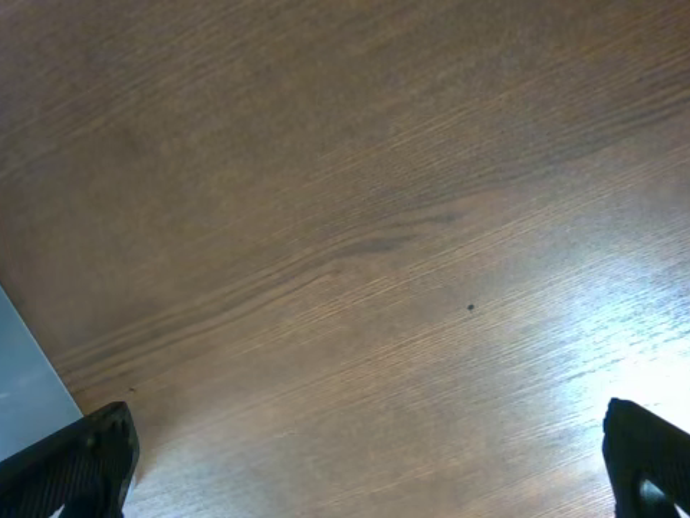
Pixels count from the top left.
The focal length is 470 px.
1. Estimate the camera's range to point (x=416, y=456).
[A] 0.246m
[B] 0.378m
B
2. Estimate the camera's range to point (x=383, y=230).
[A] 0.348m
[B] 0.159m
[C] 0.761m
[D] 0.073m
A
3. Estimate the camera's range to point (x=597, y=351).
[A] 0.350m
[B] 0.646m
A
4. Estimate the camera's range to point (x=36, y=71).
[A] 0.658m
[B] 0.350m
B
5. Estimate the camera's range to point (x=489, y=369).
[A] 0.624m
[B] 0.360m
B
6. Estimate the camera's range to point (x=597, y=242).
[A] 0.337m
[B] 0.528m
A
